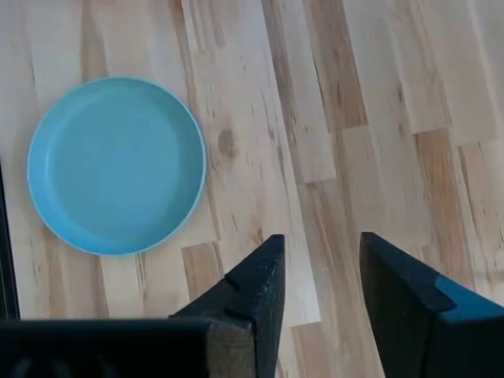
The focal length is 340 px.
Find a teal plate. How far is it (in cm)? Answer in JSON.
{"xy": [118, 163], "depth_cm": 36.8}
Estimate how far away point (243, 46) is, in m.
0.375
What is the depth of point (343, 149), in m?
0.366
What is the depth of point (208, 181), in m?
0.366
